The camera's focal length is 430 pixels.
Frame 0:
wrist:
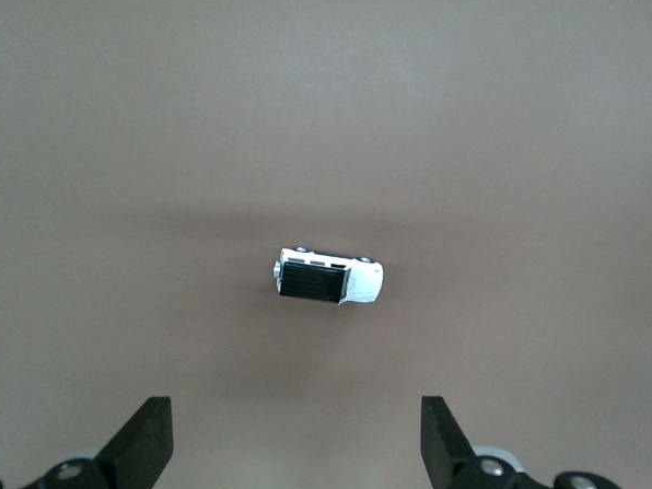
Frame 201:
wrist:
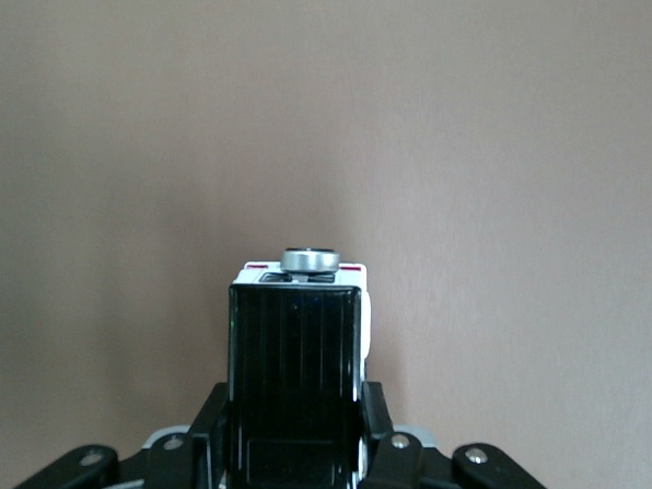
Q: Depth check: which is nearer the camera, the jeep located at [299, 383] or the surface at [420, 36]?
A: The jeep located at [299, 383].
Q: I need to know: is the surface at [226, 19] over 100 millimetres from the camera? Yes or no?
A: Yes.
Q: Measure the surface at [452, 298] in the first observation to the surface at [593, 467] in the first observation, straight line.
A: 355 millimetres.
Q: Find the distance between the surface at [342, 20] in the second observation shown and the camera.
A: 182 millimetres.
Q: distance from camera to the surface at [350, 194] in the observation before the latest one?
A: 506 millimetres.
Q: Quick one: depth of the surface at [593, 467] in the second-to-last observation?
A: 619 millimetres.
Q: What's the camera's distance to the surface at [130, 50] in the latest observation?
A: 185 millimetres.
